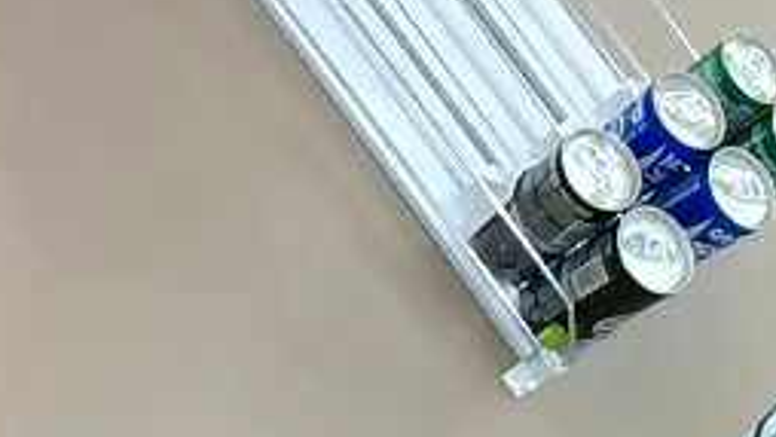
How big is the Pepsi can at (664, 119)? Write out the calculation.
True span ≈ 5.1 cm
Edge pixels: (642, 97), (705, 160)
Span in pixels = √((705 - 642)² + (160 - 97)²) = 89 px
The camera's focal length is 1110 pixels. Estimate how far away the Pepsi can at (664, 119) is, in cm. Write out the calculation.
Distance from the camera = focal length × true span / span in pixels = 1110 × 5.1 / 89 = 63.6 cm
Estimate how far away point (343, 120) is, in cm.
69.4
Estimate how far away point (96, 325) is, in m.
0.60
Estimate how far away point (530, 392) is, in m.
0.69
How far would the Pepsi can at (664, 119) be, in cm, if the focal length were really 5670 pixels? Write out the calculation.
Distance from the camera = focal length × true span / span in pixels = 5670 × 5.1 / 89 = 324.9 cm
